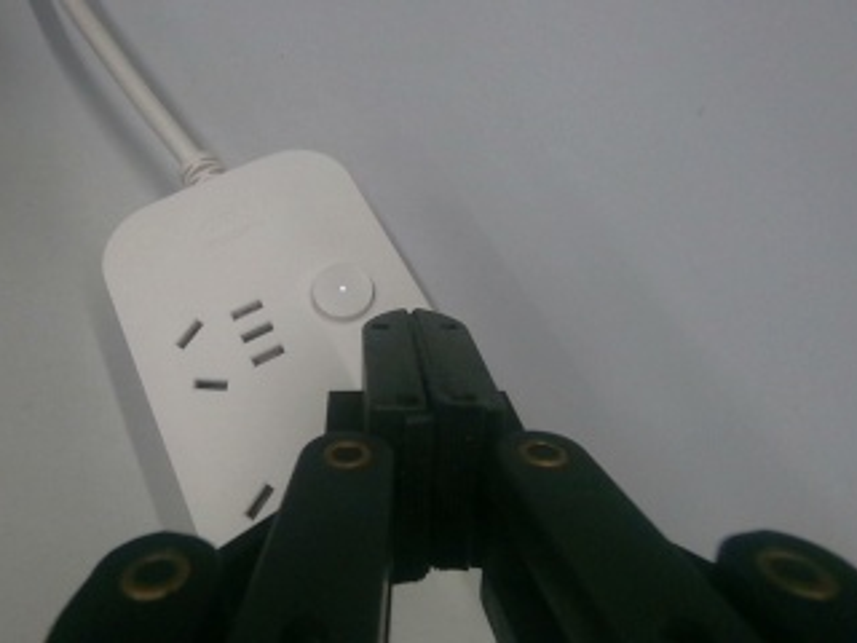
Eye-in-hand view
> Would the power strip have to shift to the right or to the left to be centred horizontally in the shot?
right
> Estimate the width of the lit button: is it below 3 cm? True or false?
True
> In the camera's frame, what displacement brings the power strip at <237, 349> to where the lit button at <341, 290> is? Give left/right, up/down and forward/back. Measure in cm.
right by 2.4, up by 1.4 and forward by 0.3
